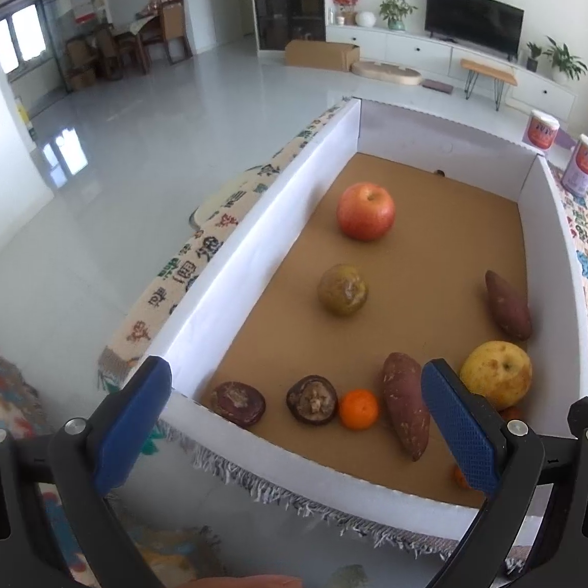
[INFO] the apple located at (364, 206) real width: 6.5 centimetres
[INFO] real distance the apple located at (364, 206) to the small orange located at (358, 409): 20.6 centimetres
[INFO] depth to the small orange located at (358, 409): 22.3 centimetres
